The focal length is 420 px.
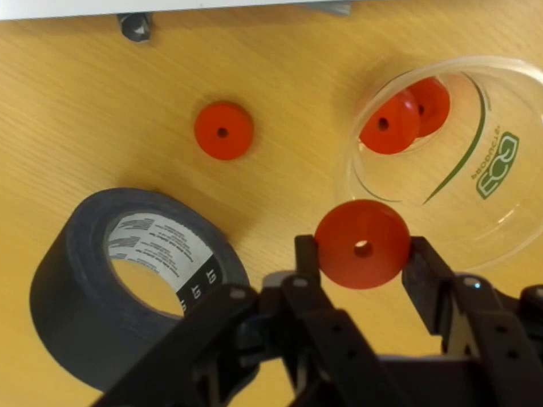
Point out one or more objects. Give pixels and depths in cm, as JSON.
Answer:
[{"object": "thick dk-grey tape roll", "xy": [67, 318], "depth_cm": 20.9}, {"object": "loose orange-red block", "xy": [225, 147], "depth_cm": 26.8}]

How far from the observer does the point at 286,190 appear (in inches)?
11.52

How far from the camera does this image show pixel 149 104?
0.268 metres

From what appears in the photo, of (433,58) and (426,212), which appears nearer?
(433,58)

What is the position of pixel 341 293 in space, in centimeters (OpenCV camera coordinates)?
(5.6, 7.2, 33.5)

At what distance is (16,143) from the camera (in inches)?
11.34

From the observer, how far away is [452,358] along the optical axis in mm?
96

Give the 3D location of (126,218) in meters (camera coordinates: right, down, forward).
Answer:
(-0.088, 0.009, 0.258)

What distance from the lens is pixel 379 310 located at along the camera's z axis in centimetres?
34.2

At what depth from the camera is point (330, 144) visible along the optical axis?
0.897 feet

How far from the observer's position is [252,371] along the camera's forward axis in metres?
0.120

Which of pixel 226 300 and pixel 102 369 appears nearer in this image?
pixel 226 300

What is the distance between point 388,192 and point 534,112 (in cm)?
10.1

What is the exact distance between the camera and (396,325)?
13.72 inches

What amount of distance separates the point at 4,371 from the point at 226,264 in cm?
28.5

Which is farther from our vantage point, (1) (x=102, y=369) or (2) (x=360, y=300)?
(2) (x=360, y=300)

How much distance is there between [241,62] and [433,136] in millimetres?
130

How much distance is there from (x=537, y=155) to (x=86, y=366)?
29.4 centimetres
